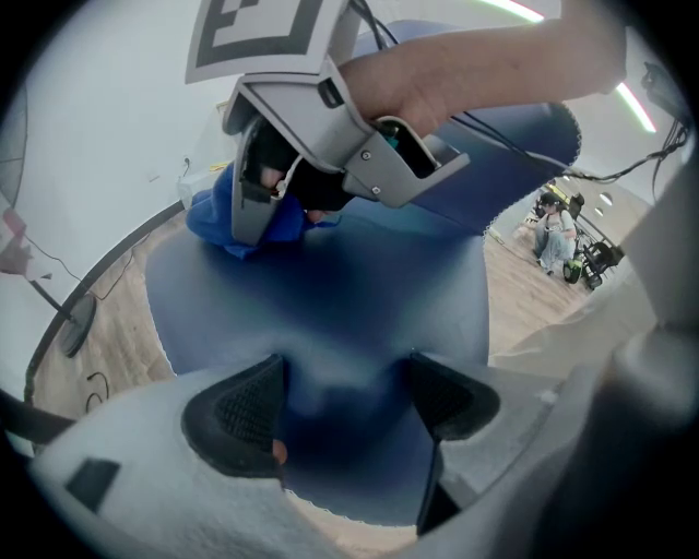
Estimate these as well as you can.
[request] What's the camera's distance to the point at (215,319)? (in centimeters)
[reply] ~9.7 centimeters
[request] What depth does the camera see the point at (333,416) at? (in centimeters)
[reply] ~7.8 centimeters
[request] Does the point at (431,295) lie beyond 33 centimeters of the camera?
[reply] no
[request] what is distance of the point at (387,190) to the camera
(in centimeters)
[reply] ~10.6 centimeters
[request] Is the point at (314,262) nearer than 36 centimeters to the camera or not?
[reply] yes
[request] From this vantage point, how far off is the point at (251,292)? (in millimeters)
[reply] ~116 millimeters
